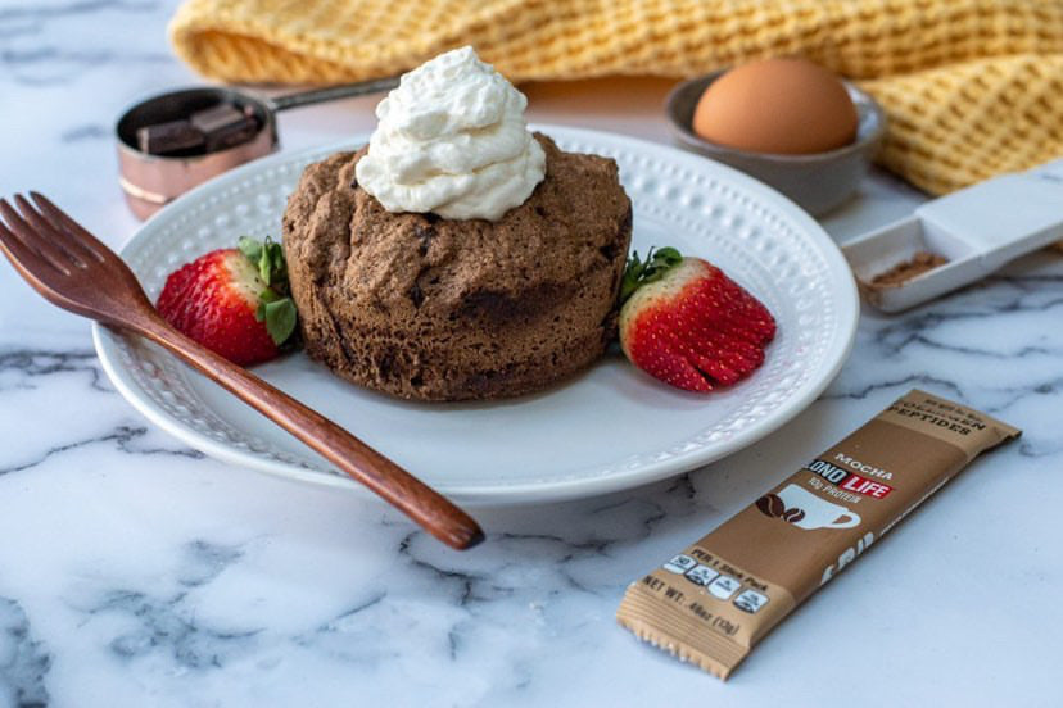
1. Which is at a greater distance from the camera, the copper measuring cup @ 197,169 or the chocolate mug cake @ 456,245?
The copper measuring cup.
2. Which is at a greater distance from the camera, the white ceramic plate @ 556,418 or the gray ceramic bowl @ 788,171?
The gray ceramic bowl.
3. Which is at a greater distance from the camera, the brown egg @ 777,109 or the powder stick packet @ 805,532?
The brown egg.
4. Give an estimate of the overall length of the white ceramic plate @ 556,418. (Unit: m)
0.220 m.
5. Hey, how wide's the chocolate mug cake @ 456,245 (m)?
0.100 m.
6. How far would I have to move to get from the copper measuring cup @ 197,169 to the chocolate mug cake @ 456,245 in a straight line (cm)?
14.8 cm.
